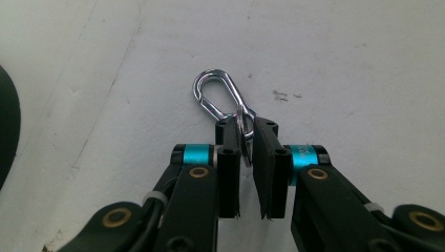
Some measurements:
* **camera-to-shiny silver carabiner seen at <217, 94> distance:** 13.2cm.
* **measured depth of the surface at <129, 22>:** 15.2cm.
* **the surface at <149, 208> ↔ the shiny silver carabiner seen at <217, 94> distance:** 8.4cm.
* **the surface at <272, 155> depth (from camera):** 7.5cm.
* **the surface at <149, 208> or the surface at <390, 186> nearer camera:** The surface at <149, 208>.
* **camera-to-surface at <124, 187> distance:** 12.1cm.
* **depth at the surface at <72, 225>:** 11.7cm.
